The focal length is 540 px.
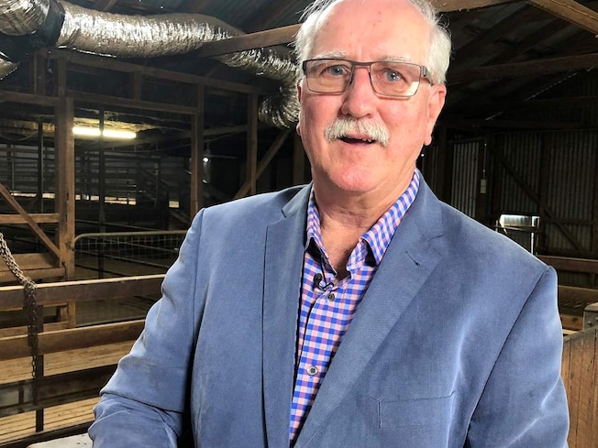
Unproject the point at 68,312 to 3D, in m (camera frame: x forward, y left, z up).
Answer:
(5.60, 2.35, -0.91)

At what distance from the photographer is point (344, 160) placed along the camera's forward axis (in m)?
1.06

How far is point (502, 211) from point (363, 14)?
10979 millimetres

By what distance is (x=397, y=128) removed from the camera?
1.06 m

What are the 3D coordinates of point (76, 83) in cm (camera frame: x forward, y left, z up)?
(637, 258, 163)

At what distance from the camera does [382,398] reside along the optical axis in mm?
936

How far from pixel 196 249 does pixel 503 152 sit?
1110 centimetres

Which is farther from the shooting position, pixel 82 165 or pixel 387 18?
pixel 82 165

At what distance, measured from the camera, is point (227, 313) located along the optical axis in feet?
3.60

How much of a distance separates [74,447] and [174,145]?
1103 cm

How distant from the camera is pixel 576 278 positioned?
996 centimetres

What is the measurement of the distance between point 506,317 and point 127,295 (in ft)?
10.1

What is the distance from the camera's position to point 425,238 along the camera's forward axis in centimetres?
106

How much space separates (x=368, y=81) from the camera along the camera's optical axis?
3.45 ft

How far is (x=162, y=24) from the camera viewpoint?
5246 mm

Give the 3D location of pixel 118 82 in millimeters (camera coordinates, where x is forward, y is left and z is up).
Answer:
(6521, 2149, 1690)

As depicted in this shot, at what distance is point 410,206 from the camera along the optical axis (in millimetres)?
1128

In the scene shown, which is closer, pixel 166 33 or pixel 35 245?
pixel 166 33

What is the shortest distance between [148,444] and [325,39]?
88cm

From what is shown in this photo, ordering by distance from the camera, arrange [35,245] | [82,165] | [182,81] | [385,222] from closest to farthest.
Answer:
[385,222], [182,81], [35,245], [82,165]

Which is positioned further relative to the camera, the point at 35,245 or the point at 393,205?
the point at 35,245

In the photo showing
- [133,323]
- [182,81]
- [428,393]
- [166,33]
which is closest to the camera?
[428,393]

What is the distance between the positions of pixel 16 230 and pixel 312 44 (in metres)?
12.3
